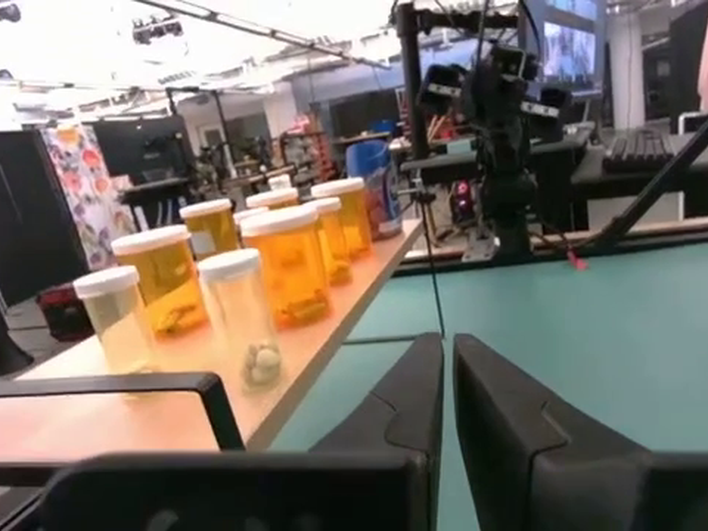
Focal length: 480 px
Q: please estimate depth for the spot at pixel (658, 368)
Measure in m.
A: 0.391
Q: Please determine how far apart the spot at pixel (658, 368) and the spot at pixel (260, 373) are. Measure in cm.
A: 34.6
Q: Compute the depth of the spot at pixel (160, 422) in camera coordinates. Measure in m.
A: 0.214
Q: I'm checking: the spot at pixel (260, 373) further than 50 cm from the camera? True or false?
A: false
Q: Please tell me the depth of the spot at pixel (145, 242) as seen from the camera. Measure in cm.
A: 30.3
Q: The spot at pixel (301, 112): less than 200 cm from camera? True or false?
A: false
